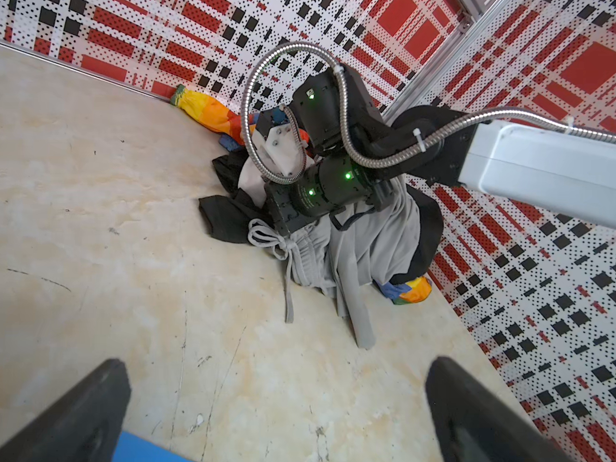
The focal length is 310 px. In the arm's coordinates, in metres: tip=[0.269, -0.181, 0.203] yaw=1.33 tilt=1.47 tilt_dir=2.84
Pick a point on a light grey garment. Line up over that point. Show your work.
Light grey garment: at (337, 260)
Spot straight below the gripper: below the picture
Gap right in the picture ~ 0.191 m
Gap up in the picture ~ 0.274 m
Picture right, in the arm's axes = (cos(yaw), sin(yaw)) = (cos(1.33), sin(1.33)) = (0.238, 0.971)
Picture up, in the arm's axes = (-sin(yaw), cos(yaw)) = (-0.971, 0.238)
Move = gap right * picture right + gap up * picture up = 0.191 * (0.238, 0.971) + 0.274 * (-0.971, 0.238) = (-0.221, 0.251) m
Target = tip + move = (0.269, -0.181) + (-0.221, 0.251) = (0.048, 0.070) m
Distance to move = sqrt((-0.221)**2 + 0.251**2) = 0.334 m
Lined up before the move (within 0.02 m)? 0.334 >= 0.02, so no
